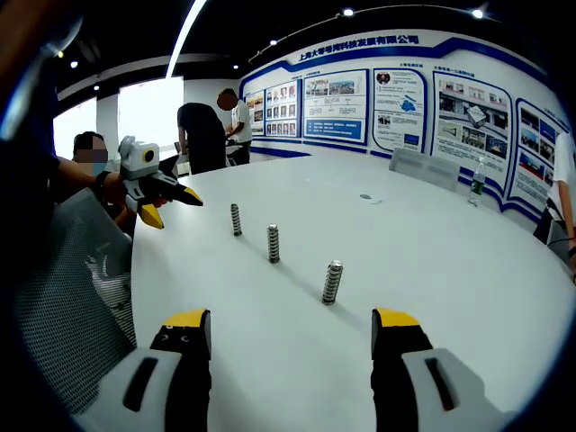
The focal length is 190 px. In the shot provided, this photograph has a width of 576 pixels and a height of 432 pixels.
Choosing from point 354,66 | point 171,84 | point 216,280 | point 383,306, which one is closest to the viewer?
point 383,306

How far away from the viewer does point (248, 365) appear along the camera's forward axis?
13.4 cm

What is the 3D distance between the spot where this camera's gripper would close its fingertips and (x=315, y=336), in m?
0.07

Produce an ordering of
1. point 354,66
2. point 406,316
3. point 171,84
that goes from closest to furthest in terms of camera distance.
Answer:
point 406,316 → point 354,66 → point 171,84

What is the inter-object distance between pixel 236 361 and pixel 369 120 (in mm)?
2465

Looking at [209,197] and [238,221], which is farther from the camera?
[209,197]

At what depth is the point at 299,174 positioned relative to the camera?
751mm

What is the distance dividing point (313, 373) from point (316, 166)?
0.91 m

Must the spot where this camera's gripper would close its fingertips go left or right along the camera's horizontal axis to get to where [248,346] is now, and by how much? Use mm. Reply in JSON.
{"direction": "left", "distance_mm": 45}

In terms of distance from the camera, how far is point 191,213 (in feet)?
1.37

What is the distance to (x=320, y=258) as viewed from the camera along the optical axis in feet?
0.92

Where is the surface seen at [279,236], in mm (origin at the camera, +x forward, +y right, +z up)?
(335, -21, -25)

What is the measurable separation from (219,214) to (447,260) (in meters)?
0.49

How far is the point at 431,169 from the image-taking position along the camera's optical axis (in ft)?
2.55

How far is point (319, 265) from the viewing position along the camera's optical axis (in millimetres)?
267

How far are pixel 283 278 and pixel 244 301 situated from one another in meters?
0.06

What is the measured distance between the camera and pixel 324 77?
2.13 m

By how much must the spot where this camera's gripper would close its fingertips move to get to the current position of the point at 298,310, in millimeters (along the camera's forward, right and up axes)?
(70, 4, -37)

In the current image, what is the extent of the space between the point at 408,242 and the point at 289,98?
10.896 feet

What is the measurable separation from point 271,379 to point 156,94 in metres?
4.70

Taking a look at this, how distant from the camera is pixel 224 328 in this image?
0.17 m

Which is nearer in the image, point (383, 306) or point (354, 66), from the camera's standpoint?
point (383, 306)

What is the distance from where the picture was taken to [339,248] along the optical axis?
0.30 m

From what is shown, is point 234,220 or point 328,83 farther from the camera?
point 328,83

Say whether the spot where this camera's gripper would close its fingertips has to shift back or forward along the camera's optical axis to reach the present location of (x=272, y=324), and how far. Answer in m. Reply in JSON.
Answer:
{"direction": "forward", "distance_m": 0.053}

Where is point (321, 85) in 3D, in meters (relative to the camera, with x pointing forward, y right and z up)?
(2.222, 0.441, 2.003)

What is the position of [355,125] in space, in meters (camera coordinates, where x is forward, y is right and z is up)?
(2.108, 0.824, 1.238)
